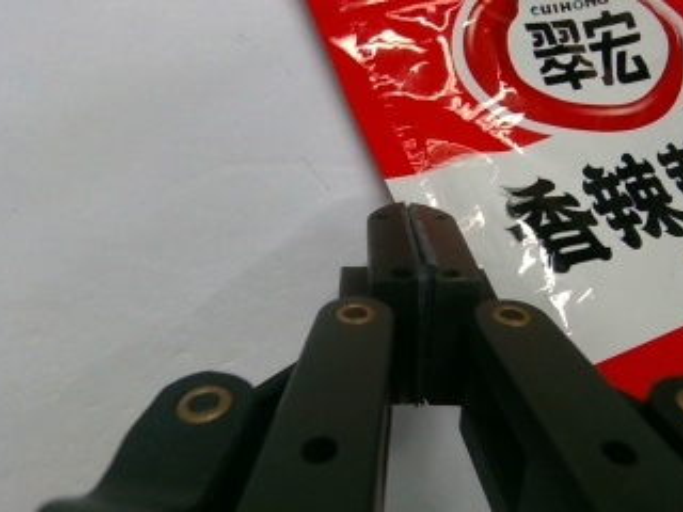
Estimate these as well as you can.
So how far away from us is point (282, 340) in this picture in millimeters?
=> roughly 105 millimetres
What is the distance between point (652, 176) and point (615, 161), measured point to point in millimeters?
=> roughly 12 millimetres
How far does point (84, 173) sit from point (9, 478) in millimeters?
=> roughly 65 millimetres
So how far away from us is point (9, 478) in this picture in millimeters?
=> roughly 89 millimetres
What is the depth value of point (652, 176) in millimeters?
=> roughly 128 millimetres
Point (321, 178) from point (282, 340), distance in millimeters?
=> roughly 43 millimetres
